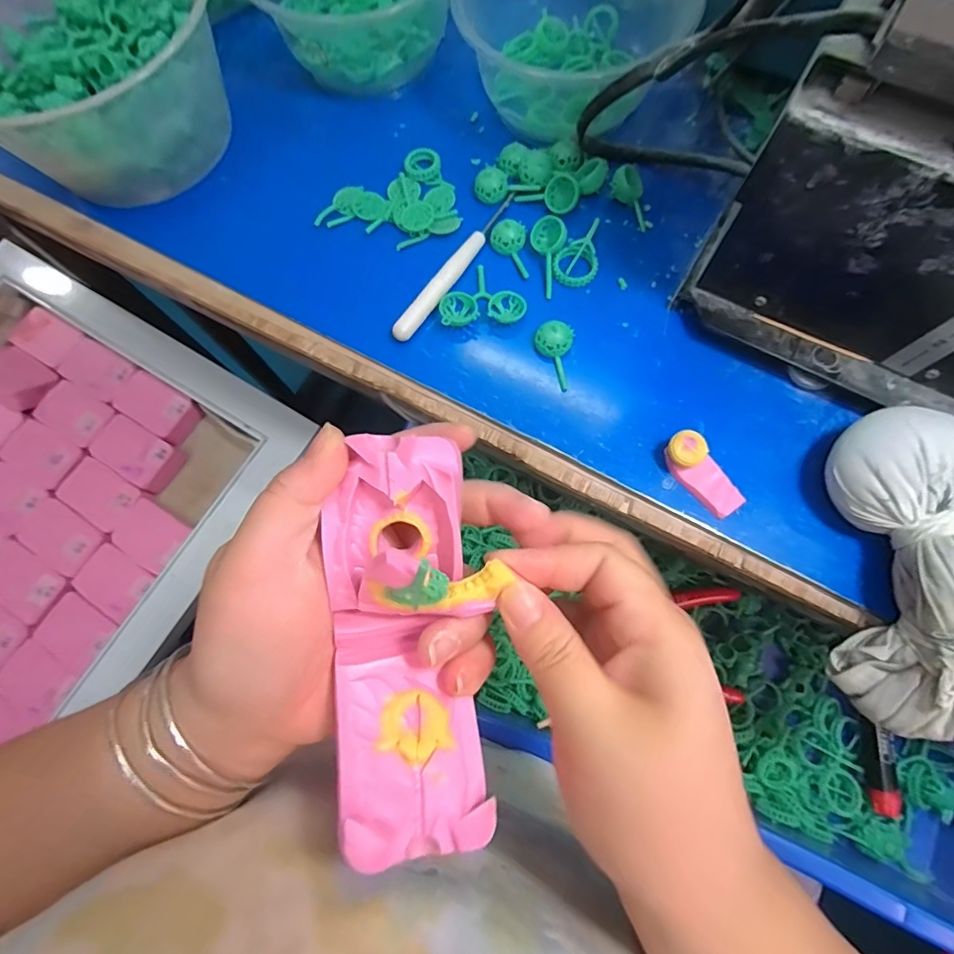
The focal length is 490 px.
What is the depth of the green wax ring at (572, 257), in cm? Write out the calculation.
Edge pixels: (598, 218), (561, 284)
True size across the view ≈ 4.4 cm
Size in pixels = √((598 − 561)² + (284 − 218)²) = 76 px
Distance = focal length × true size / size in pixels = 490 × 4.4 / 76 = 28.4 cm
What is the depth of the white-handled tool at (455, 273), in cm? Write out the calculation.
Edge pixels: (514, 194), (394, 339)
True size across the view ≈ 10.9 cm
Size in pixels = √((514 − 394)² + (339 − 194)²) = 188 px
Distance = focal length × true size / size in pixels = 490 × 10.9 / 188 = 28.4 cm
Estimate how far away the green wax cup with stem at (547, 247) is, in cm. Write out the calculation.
Edge pixels: (563, 221), (544, 294)
True size across the view ≈ 4.3 cm
Size in pixels = √((563 − 544)² + (294 − 221)²) = 75 px
Distance = focal length × true size / size in pixels = 490 × 4.3 / 75 = 28.1 cm
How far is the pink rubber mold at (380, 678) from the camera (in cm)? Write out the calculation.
Edge pixels: (410, 435), (435, 855)
True size across the view ≈ 14.0 cm
Size in pixels = √((435 − 410)² + (855 − 435)²) = 421 px
Distance = focal length × true size / size in pixels = 490 × 14.0 / 421 = 16.3 cm
